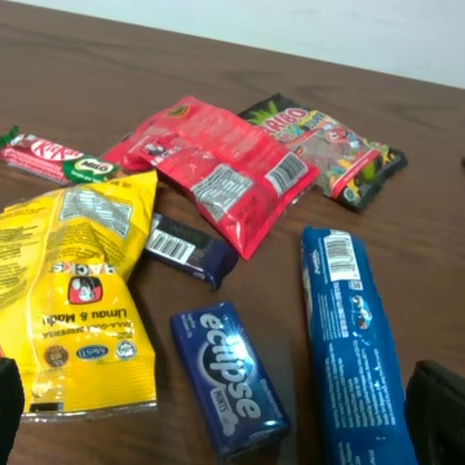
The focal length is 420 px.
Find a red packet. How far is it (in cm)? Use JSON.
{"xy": [243, 176], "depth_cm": 31.2}
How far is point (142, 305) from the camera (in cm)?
26.4
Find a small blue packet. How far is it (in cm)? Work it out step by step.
Position in the image: (358, 380)
Edge pixels: (312, 352), (393, 341)
Span in pixels = sqrt((393 - 312)^2 + (352 - 341)^2) = 82 px
Actual span: about 4.3 cm
Distance = focal length * actual span / span in pixels = 420 * 4.3 / 82 = 22.0 cm
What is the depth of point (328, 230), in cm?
27.6
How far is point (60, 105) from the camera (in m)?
0.41
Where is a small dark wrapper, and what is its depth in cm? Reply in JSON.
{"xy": [180, 246], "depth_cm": 28.0}
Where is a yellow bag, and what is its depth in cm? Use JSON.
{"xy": [48, 315], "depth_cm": 20.3}
